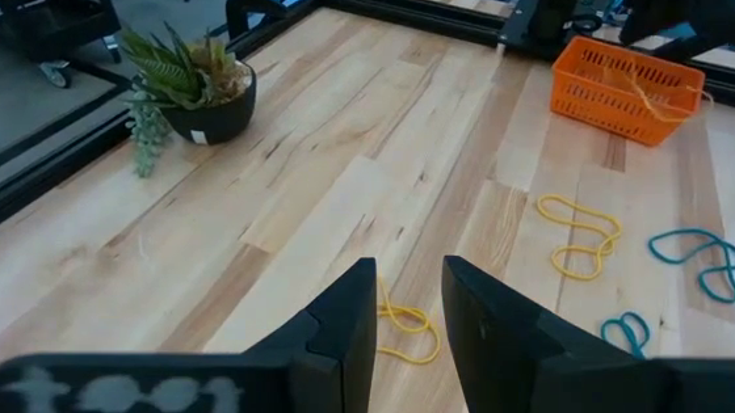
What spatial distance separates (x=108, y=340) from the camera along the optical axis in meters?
0.297

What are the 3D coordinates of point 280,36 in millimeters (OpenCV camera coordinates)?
(-130, -254, 631)

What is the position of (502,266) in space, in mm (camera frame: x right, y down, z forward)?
(112, 50, 354)

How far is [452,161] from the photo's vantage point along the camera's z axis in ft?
1.462

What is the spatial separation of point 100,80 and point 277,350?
249.5 centimetres

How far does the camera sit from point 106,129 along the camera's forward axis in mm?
432

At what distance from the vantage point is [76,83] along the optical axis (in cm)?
206.3

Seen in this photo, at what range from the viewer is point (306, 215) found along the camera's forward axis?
38.5 centimetres

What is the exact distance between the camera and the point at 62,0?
218.4 centimetres

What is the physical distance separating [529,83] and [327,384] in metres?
0.595

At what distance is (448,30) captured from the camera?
2.136ft

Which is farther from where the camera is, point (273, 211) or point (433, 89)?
point (433, 89)

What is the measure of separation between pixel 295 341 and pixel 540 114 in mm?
519

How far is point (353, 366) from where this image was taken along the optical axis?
6.6 centimetres

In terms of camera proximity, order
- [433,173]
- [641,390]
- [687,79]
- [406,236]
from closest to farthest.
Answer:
[641,390] < [406,236] < [433,173] < [687,79]

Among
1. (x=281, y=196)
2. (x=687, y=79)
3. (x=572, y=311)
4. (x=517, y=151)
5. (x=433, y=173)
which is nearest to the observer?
(x=572, y=311)

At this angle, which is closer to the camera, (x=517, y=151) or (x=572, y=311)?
(x=572, y=311)

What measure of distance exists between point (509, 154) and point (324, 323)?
1.402ft

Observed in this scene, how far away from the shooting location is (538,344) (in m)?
0.063

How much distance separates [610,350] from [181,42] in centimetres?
40.9

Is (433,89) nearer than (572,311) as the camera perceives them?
No

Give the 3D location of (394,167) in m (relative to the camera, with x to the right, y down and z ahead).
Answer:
(0.028, -0.041, 0.437)

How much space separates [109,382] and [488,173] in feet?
1.403
